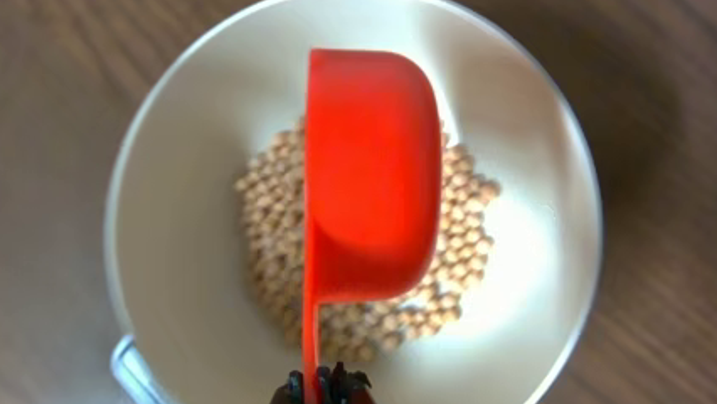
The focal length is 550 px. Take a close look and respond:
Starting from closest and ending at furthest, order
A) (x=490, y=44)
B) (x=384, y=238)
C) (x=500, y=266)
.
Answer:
1. (x=384, y=238)
2. (x=490, y=44)
3. (x=500, y=266)

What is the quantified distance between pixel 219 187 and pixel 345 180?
15.9 cm

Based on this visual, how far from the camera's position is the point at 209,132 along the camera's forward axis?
0.22m

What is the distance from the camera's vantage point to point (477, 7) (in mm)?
284

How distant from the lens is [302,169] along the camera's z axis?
0.25m

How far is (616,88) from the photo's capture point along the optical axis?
0.27 m

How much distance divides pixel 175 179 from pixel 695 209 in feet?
0.75

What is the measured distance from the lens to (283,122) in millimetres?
247

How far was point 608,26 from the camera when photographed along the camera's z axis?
273 mm

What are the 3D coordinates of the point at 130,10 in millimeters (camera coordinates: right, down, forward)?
(-136, -114, 320)

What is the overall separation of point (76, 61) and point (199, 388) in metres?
0.23

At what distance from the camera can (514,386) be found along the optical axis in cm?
17.7

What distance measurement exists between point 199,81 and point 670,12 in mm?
216

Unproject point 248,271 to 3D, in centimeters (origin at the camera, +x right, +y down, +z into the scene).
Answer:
(-5.1, 3.2, 24.7)

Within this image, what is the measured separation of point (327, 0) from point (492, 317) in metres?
0.13

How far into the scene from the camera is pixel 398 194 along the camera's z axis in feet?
0.31

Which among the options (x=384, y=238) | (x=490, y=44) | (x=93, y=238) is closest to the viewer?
(x=384, y=238)

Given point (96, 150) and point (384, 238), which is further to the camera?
point (96, 150)

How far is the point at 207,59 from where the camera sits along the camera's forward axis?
0.658 ft

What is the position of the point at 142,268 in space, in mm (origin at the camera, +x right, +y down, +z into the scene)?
(-84, 26, 204)

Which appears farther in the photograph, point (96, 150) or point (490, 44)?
point (96, 150)

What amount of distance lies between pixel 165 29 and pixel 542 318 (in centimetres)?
25.7

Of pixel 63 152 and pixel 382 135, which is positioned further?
pixel 63 152
